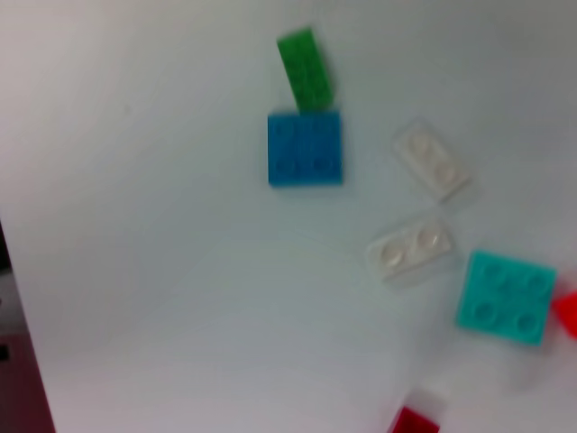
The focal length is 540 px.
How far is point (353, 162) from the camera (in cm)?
23.4
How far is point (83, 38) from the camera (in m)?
0.258
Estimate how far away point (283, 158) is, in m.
0.228
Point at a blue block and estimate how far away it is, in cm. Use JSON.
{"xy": [303, 140], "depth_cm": 22.9}
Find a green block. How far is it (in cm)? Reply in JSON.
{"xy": [307, 74], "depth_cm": 23.2}
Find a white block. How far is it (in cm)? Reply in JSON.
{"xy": [417, 244], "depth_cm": 21.9}
